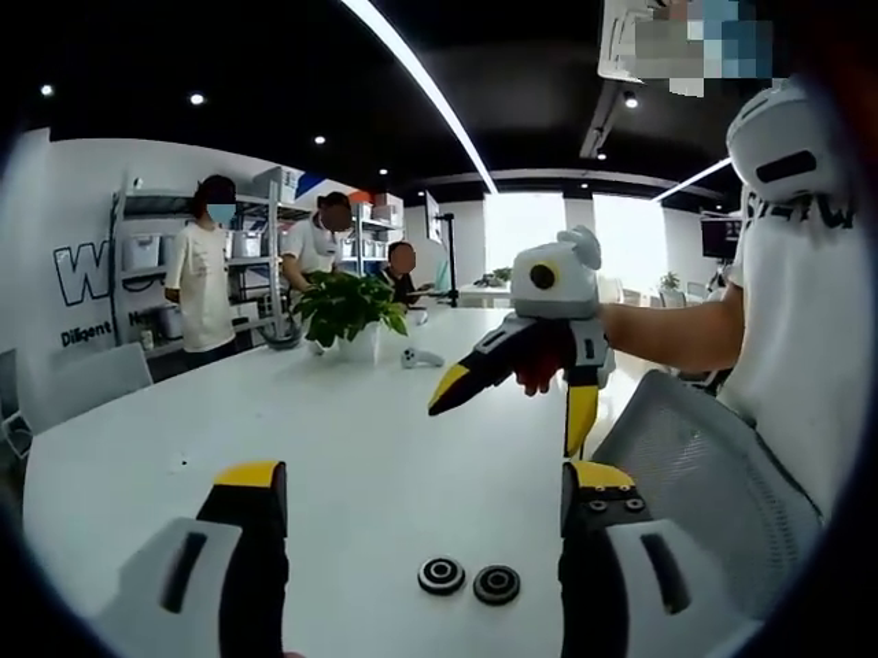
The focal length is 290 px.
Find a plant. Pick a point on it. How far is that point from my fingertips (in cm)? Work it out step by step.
Where the fingertips would meet: pixel (441, 469), depth ≈ 11.6 cm
Plant: pixel (343, 302), depth ≈ 83.2 cm
Forward = object depth - fingertip depth = 83.2 - 11.6 = 71.6 cm
Right of the fingertips ≈ -27.1 cm
Down from the fingertips ≈ -15.2 cm
Distance = √(forward² + right² + down²) = √(71.6² + (-27.1)² + (-15.2)²) = 78.1 cm
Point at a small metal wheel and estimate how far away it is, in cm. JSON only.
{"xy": [441, 575], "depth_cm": 19.7}
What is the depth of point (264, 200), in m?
2.071
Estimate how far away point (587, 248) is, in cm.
21.3
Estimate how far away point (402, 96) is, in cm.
255.9
